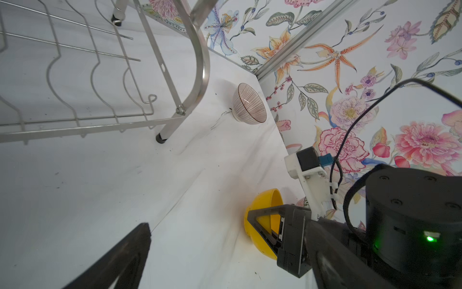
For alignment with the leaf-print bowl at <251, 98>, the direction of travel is right.
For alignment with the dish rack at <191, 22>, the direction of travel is left.
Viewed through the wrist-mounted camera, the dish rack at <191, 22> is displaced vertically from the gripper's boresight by 11.8 centimetres up.
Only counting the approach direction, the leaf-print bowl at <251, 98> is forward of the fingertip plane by 42.3 centimetres.
